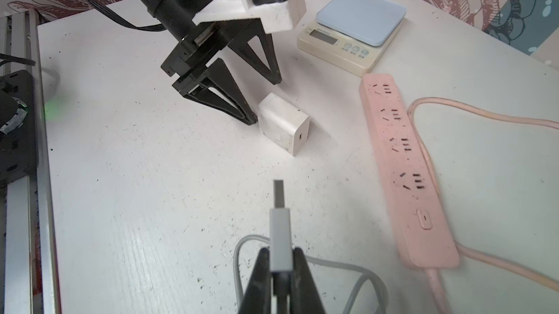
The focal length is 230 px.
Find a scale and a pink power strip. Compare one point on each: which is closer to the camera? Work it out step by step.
Scale: at (353, 29), depth ≈ 38.4 cm
Pink power strip: at (422, 231), depth ≈ 21.5 cm
Comparison: 21.5 < 38.4
Closer: pink power strip
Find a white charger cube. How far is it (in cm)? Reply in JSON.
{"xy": [282, 119], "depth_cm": 25.7}
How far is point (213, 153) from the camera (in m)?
0.295
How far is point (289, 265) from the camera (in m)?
0.079
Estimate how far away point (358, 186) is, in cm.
26.9
